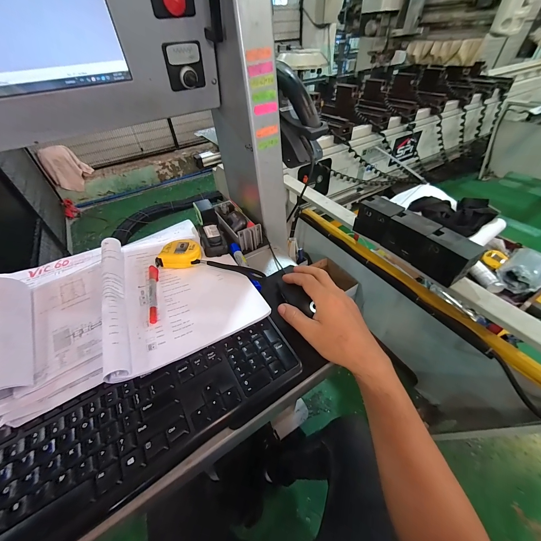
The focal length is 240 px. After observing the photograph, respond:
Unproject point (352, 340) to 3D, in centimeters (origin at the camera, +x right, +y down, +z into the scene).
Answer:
(10.0, 8.6, 29.6)

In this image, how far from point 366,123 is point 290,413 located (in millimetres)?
2205

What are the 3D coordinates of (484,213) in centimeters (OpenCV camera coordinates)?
(84.1, -22.6, 94.7)

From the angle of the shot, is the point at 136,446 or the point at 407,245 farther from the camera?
the point at 407,245

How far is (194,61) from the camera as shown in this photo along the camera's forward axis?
39.0 cm

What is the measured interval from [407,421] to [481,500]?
1320 mm

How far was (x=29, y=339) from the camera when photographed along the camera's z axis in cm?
34.0

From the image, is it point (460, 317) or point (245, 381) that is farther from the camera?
point (460, 317)

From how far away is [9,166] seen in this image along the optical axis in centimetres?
188.1

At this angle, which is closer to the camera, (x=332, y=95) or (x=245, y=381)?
(x=245, y=381)

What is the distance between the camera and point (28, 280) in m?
0.457

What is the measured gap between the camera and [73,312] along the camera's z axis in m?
0.380

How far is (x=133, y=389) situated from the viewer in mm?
297

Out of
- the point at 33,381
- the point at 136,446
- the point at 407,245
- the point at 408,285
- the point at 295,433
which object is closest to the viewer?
the point at 136,446

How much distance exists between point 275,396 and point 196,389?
0.098 m

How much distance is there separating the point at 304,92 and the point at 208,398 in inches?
21.43

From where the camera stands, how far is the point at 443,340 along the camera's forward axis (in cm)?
105.0

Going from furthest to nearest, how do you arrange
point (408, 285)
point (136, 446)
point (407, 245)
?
point (408, 285)
point (407, 245)
point (136, 446)

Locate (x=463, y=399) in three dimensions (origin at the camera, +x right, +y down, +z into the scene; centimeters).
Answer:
(84.6, 56.3, 105.2)

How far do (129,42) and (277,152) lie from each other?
0.260 metres

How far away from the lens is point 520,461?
1.038 metres

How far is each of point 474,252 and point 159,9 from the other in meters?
0.933

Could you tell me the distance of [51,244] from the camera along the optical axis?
218.3 cm
